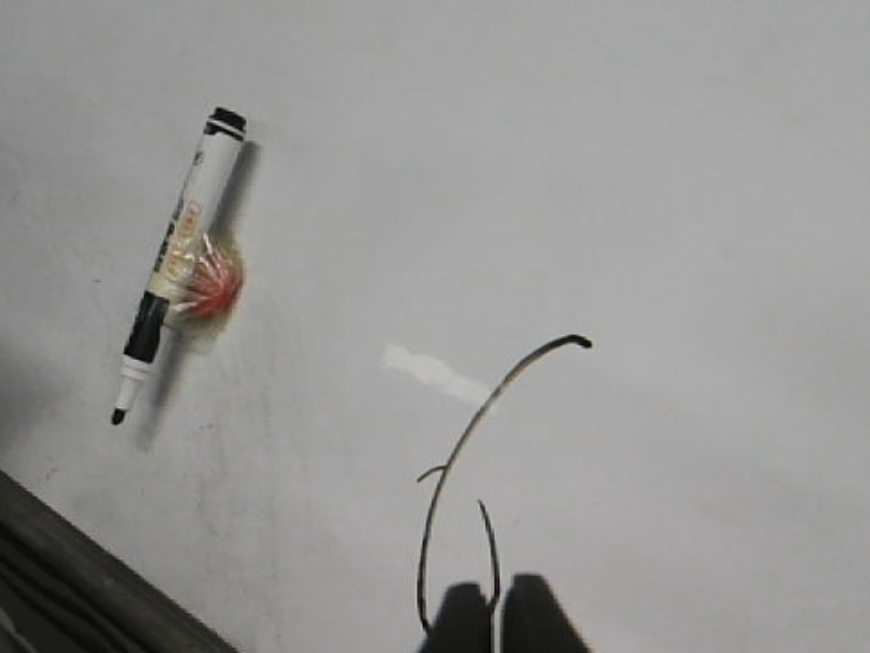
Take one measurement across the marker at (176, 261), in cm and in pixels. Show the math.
Actual size: about 13.9 cm
Opposite edges: (116, 424), (232, 112)
Apparent size = sqrt((232 - 116)^2 + (424 - 112)^2) = 333 px
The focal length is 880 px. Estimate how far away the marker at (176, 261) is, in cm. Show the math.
Distance = focal length * actual size / apparent size = 880 * 13.9 / 333 = 36.7 cm
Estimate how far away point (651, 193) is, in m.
0.284
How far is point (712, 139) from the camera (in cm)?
27.6
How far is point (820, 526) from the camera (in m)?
0.247
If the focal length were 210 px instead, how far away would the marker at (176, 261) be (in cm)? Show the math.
Distance = focal length * actual size / apparent size = 210 * 13.9 / 333 = 8.8 cm
